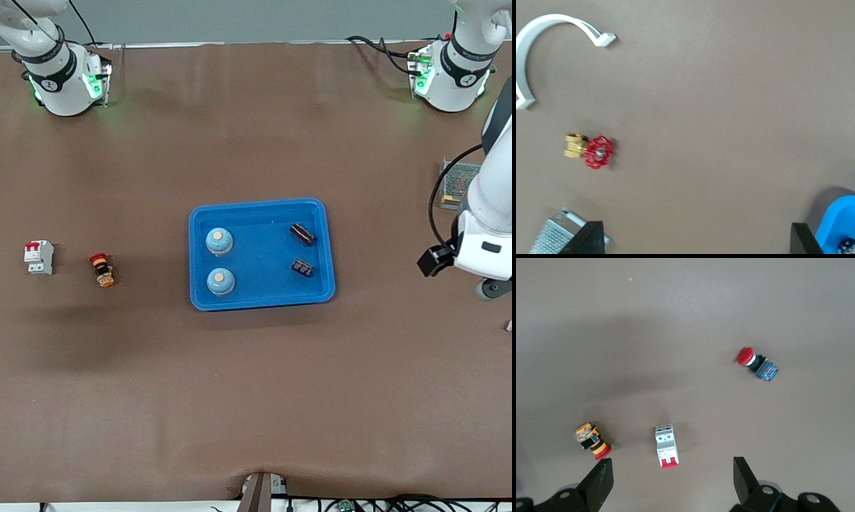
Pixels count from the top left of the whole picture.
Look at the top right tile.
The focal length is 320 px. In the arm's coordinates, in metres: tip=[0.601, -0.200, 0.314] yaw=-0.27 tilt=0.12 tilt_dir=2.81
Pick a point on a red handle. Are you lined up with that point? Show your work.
Red handle: at (589, 150)
Where the gripper would land: (735, 144)
Offset right in the image ≈ -0.212 m
Offset up in the image ≈ -0.002 m
Image right, in the arm's axes = (cos(yaw), sin(yaw)) = (cos(-0.27), sin(-0.27)) = (0.964, -0.267)
Image up, in the arm's axes = (-sin(yaw), cos(yaw)) = (0.267, 0.964)
Move = offset right * image right + offset up * image up = -0.212 * (0.964, -0.267) + (-0.002) * (0.267, 0.964) = (-0.205, 0.055) m
Goal = tip + move = (0.601, -0.200) + (-0.205, 0.055) = (0.396, -0.145) m
Distance to move = sqrt((-0.205)^2 + 0.055^2) = 0.212 m
Lined up (within 0.02 m)? 0.212 >= 0.02, so no
